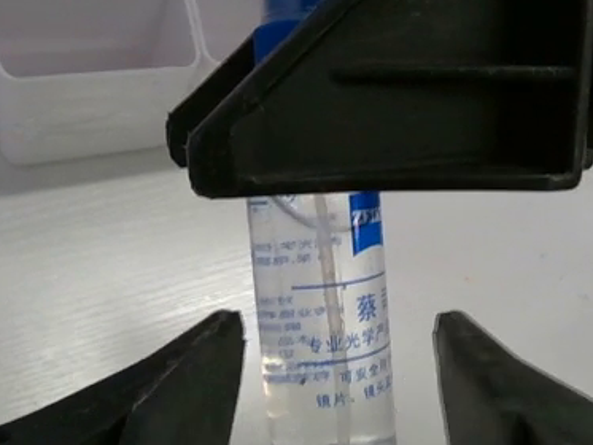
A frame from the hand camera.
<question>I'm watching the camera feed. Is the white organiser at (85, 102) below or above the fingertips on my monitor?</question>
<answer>above</answer>
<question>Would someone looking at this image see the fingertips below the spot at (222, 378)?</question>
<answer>no</answer>
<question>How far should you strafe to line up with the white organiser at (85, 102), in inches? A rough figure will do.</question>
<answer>left by 5</answer>
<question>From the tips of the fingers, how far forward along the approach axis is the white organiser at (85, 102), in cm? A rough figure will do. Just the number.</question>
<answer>16</answer>
